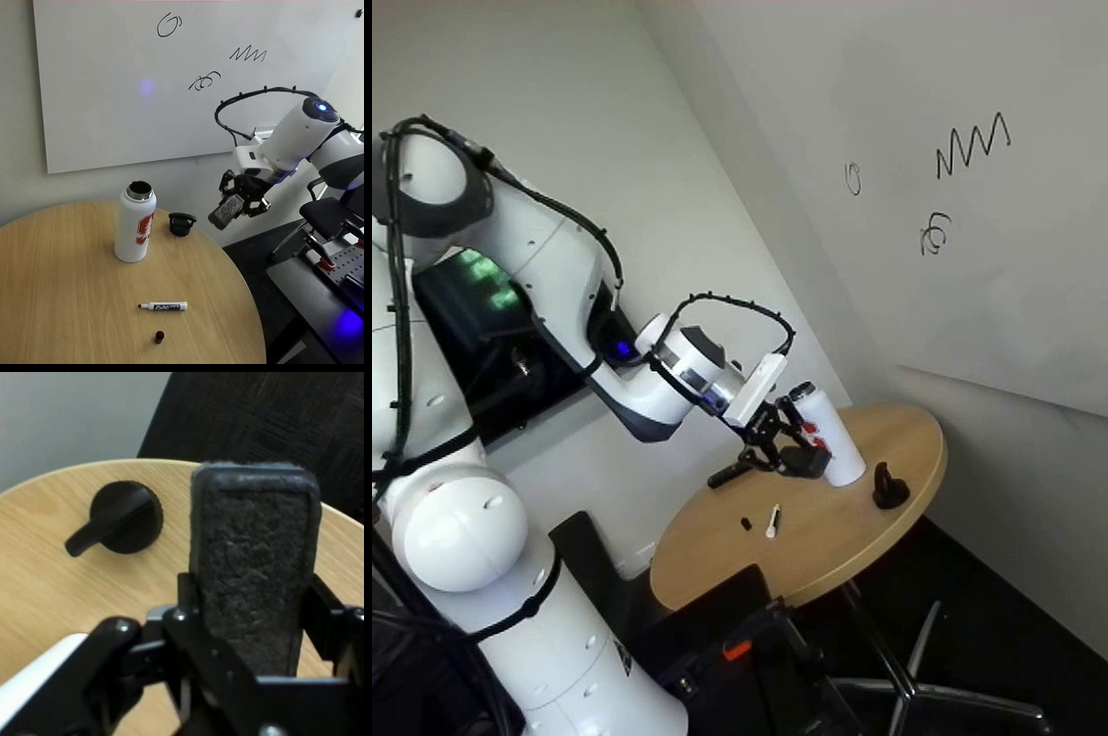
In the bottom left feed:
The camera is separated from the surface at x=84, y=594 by 15.4 in.
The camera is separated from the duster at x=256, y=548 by 5.8 in.
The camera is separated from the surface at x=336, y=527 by 12.5 in.
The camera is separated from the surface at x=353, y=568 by 12.7 in.
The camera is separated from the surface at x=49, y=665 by 13.5 in.
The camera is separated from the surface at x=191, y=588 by 5.8 in.
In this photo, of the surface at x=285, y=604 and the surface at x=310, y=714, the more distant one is the surface at x=285, y=604.
